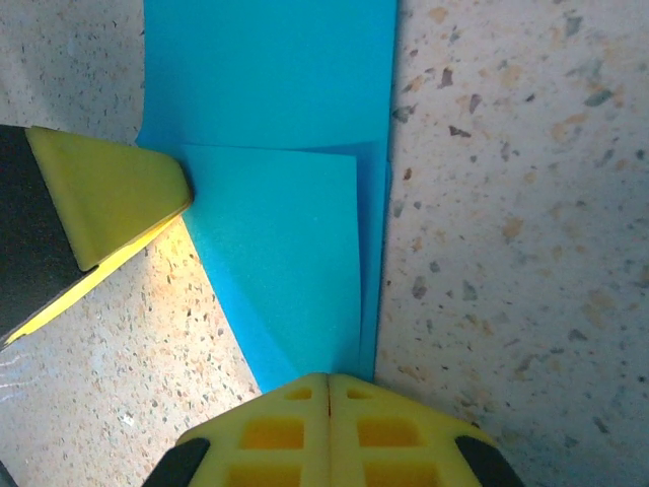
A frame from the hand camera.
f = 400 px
<question>From the camera, how far is the point at (547,317)?</question>
<answer>6.5 cm</answer>
<question>I'd like the distance from the camera to the point at (259,44).</question>
<answer>9.7 cm</answer>
<question>From where this photo was taken, how far away is the point at (294,149)?</question>
<answer>9.3 cm</answer>
<question>In this picture, how far from the camera is the point at (205,32)?</question>
<answer>11.0 cm</answer>
<question>What's the z-distance of the point at (334,422) from the camera?</question>
<answer>6.9 cm</answer>
<question>depth of the point at (362,340)</question>
<answer>8.7 cm</answer>
<question>How far is the point at (592,16) from me, looking through this camera?</question>
<answer>5.7 cm</answer>
